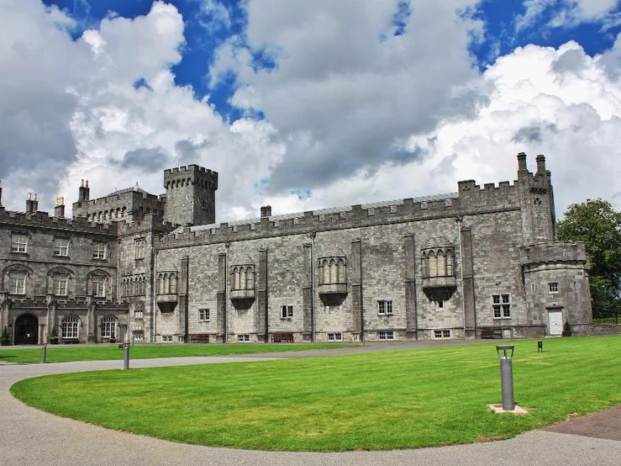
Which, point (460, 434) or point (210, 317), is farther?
point (210, 317)

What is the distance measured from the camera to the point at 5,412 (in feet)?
38.5

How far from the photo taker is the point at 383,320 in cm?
4472

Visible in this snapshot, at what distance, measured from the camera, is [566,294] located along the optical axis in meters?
37.8

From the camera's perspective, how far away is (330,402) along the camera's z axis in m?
12.0

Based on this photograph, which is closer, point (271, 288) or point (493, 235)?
point (493, 235)

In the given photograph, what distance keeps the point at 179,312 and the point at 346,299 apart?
18.0 meters

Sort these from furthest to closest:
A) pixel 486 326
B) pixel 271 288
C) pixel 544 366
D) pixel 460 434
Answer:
pixel 271 288
pixel 486 326
pixel 544 366
pixel 460 434

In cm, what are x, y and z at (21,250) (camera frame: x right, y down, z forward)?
(-2684, 160, 5437)

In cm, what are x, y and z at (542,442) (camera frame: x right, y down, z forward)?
(342, 308, 873)

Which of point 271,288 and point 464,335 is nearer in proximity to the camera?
point 464,335

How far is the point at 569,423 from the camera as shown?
985cm

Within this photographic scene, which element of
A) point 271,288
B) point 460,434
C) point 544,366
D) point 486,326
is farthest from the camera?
point 271,288

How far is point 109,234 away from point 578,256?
44599 mm

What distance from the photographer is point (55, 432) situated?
9736 mm

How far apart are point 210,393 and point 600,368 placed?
10850 millimetres

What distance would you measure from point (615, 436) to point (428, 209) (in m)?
35.7

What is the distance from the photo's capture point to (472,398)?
39.4 feet

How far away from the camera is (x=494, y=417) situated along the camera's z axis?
33.2 feet

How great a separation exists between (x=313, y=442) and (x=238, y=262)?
44.3m

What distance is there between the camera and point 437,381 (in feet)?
48.0

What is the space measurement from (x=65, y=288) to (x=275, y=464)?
54.1 metres

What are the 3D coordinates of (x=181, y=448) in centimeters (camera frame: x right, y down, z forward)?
(-190, 316, 860)
